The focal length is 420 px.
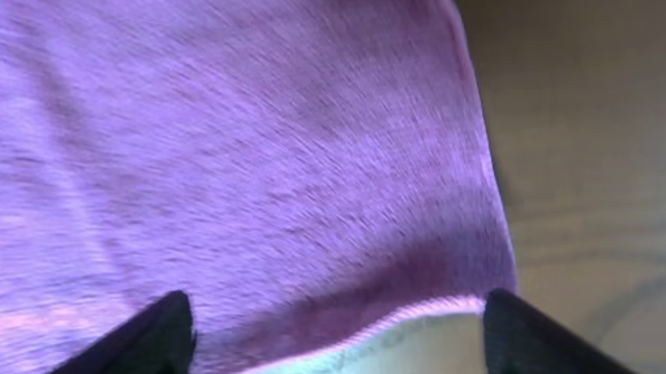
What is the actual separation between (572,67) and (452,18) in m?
0.047

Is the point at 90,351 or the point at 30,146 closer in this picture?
the point at 90,351

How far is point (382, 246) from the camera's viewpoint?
0.550 ft

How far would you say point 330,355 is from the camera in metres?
0.187

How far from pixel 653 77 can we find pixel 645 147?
2.6cm

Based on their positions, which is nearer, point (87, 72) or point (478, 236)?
point (87, 72)

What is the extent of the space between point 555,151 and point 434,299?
0.073 metres

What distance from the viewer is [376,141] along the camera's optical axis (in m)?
0.154

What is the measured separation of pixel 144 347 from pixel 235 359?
11.6 cm

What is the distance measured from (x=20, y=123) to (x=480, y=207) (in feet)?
0.570

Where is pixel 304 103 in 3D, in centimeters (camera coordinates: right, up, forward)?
(-1.0, 3.0, 15.0)

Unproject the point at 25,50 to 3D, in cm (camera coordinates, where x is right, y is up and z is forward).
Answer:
(-10.7, 4.8, 14.4)

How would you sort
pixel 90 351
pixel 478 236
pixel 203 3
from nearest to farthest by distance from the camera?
pixel 90 351 < pixel 203 3 < pixel 478 236

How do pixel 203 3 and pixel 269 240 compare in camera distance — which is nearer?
pixel 203 3

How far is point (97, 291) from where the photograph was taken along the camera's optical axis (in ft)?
0.580

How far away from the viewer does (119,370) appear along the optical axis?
6.8 cm

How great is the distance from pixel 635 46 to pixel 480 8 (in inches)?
2.24

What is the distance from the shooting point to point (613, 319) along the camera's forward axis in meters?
0.180

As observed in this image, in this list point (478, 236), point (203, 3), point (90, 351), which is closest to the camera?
point (90, 351)

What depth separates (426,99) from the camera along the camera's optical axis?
15.0 centimetres

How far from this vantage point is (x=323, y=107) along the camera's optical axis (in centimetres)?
15.0

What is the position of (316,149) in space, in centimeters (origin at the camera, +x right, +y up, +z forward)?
(-0.6, 1.4, 15.5)

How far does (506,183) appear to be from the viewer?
16.1 centimetres
